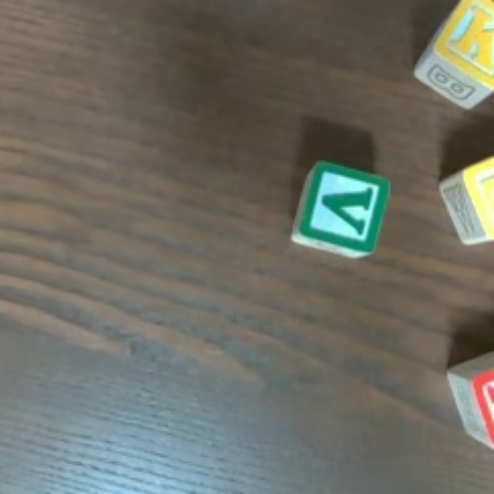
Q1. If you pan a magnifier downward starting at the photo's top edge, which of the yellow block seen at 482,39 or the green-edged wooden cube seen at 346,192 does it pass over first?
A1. the yellow block

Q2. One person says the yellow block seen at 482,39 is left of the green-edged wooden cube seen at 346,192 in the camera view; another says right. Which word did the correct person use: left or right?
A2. right

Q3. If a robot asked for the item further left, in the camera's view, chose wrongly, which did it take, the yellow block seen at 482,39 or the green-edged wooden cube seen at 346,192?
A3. the yellow block

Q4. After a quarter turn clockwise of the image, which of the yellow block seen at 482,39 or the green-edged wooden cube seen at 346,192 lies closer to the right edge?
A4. the yellow block

